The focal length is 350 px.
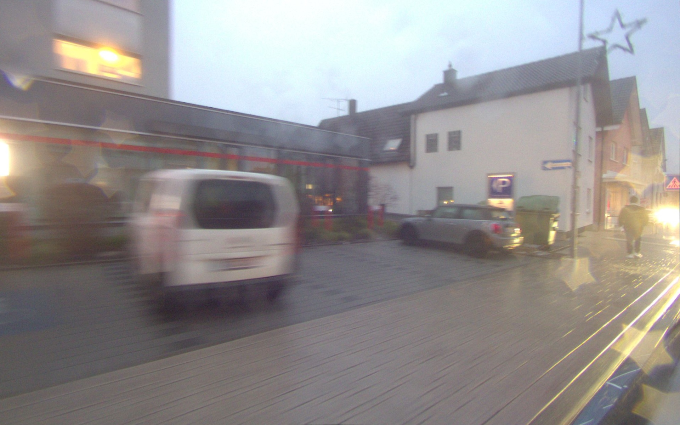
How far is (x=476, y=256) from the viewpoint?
9546 mm

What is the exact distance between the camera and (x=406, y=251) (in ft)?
32.7

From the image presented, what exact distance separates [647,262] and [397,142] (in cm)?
1364

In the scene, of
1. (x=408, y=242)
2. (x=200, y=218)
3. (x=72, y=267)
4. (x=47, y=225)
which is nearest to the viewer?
(x=200, y=218)

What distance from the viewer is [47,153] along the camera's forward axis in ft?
32.8

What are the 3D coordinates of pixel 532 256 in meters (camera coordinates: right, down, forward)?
(5.72, 1.34, 10.20)

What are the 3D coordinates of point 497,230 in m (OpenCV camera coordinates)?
(4.35, 0.57, 9.44)

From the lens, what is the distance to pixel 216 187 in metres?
4.22

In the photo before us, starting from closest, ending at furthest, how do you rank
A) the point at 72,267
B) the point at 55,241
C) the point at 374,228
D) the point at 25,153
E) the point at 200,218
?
the point at 200,218
the point at 72,267
the point at 55,241
the point at 25,153
the point at 374,228

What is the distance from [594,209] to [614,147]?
841 centimetres

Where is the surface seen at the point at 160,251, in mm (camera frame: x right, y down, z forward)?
(-1912, 450, 3854)

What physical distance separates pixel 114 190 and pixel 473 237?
918cm

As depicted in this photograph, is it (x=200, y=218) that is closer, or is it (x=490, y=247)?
(x=200, y=218)

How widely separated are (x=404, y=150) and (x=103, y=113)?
1480 cm

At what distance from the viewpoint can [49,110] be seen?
353 inches

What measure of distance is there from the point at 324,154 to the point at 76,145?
859 cm

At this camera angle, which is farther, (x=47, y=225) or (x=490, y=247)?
(x=490, y=247)

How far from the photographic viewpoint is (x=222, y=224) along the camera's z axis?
4.15 metres

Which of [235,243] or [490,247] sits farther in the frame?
[490,247]

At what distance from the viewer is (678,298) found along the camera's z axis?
57.4ft

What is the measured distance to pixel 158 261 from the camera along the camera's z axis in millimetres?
3824

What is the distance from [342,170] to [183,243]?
31.1 feet

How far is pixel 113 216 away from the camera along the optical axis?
7.75m
